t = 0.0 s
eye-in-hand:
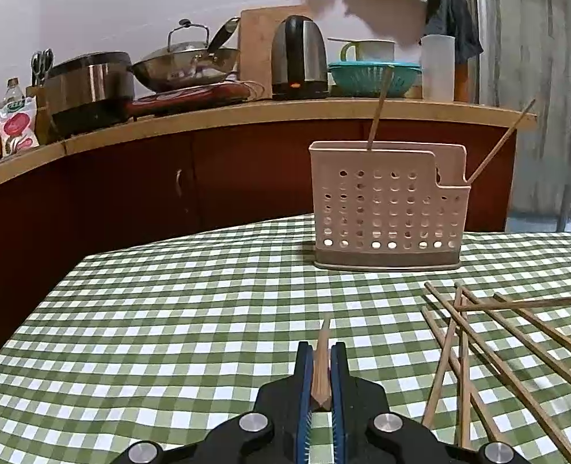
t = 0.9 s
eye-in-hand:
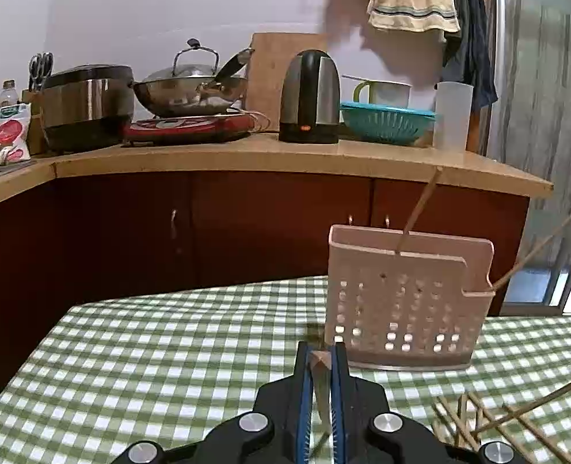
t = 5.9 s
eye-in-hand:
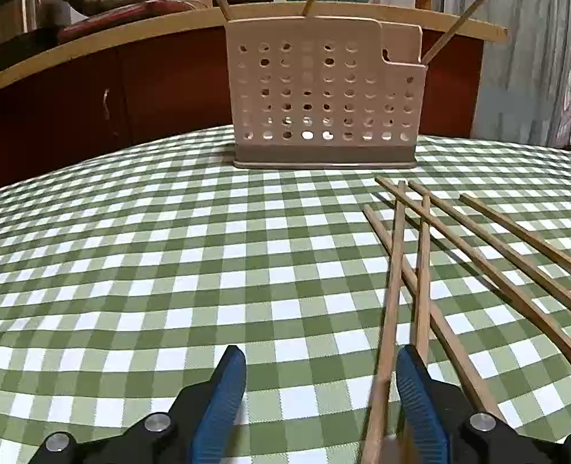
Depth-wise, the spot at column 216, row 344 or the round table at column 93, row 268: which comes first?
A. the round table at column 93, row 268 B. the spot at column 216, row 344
B
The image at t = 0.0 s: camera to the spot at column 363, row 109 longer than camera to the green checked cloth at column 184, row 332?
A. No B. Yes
B
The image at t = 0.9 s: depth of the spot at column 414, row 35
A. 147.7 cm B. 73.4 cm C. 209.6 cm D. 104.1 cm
D
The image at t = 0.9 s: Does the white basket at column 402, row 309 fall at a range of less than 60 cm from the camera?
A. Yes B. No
A
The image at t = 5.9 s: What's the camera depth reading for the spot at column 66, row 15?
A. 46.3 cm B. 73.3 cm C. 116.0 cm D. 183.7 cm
B
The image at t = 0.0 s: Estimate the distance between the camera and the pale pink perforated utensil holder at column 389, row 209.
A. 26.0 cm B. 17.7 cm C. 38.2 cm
C
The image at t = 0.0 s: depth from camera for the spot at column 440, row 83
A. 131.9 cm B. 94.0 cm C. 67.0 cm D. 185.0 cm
B
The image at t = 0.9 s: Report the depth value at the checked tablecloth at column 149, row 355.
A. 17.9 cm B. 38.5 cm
B
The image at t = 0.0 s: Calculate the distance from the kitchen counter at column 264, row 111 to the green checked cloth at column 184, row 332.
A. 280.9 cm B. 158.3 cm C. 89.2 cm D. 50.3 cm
D
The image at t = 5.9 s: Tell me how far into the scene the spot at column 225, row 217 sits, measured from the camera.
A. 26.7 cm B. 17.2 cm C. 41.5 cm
A
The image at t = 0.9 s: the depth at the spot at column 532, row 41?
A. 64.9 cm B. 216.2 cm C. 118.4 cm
C
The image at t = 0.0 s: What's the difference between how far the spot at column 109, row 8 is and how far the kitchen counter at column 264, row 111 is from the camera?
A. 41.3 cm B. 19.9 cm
A
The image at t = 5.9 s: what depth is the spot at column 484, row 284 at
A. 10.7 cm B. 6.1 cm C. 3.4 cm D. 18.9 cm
D
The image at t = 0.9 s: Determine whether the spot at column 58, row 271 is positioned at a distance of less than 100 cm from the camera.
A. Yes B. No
A
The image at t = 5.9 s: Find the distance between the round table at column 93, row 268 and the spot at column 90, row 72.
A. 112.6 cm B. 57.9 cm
B
